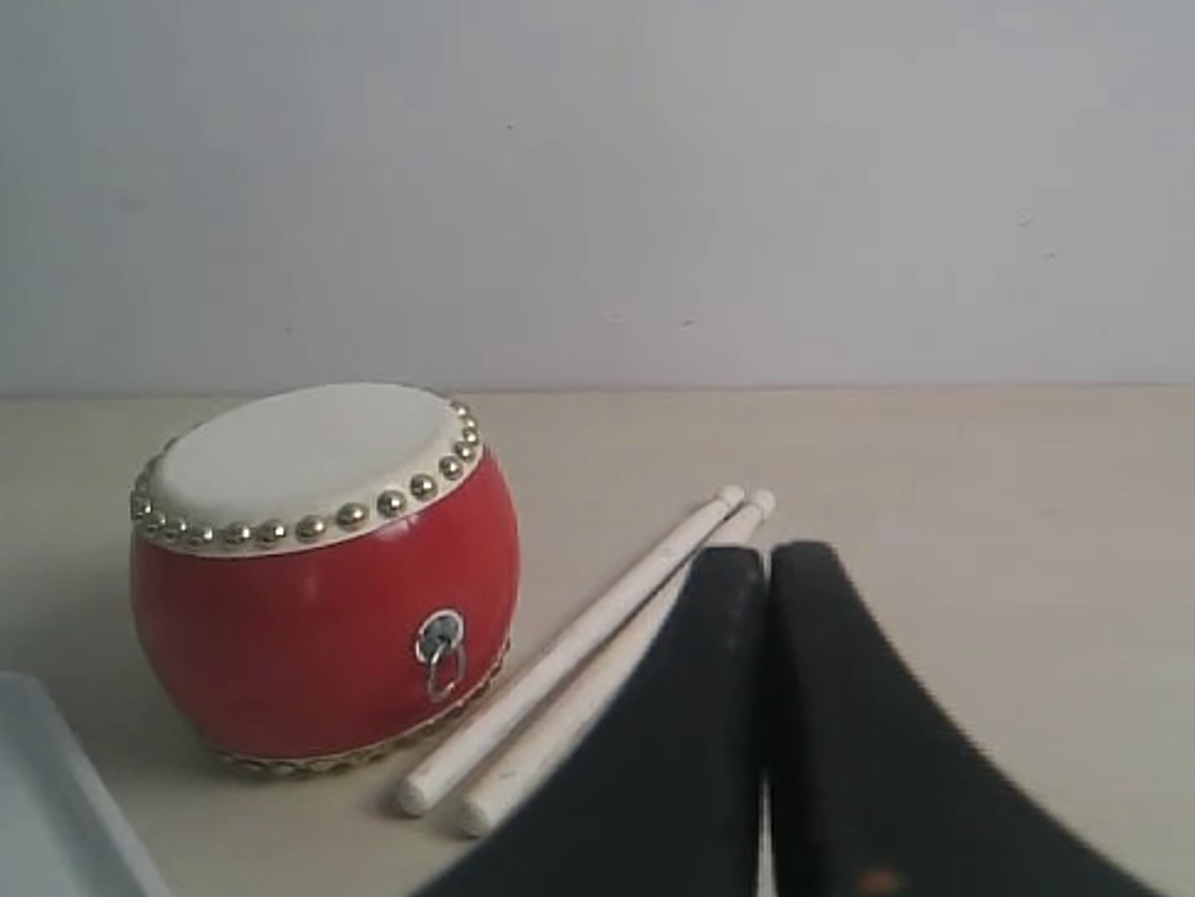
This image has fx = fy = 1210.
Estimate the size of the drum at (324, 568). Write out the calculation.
True size ≈ 14.9 cm
Endpoints: (281, 394), (371, 755)
Size in pixels = √((371 − 281)² + (755 − 394)²) = 372 px
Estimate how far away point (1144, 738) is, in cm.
43.3
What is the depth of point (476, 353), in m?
0.745
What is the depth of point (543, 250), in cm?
71.5
